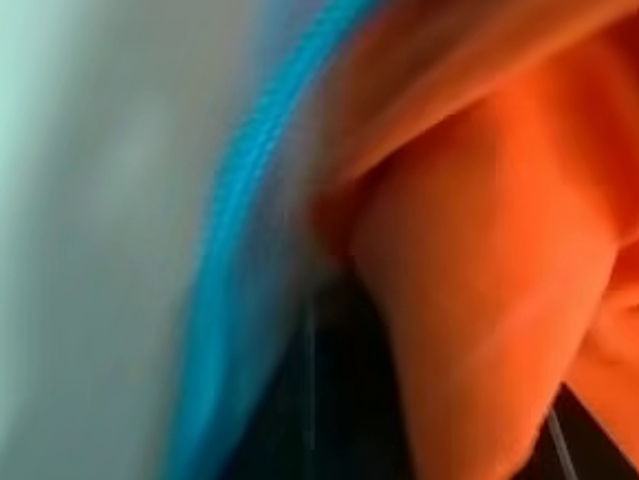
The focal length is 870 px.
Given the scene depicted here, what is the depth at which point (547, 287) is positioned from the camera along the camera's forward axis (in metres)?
0.067

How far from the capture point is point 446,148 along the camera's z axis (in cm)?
6.9

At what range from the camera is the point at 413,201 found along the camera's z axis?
6.8 cm

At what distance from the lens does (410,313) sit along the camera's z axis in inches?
2.59

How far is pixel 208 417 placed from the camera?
2.95 inches

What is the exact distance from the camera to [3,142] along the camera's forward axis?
0.253 ft

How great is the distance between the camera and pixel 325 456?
0.061m

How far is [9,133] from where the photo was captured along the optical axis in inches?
3.05

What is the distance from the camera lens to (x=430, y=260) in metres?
0.066
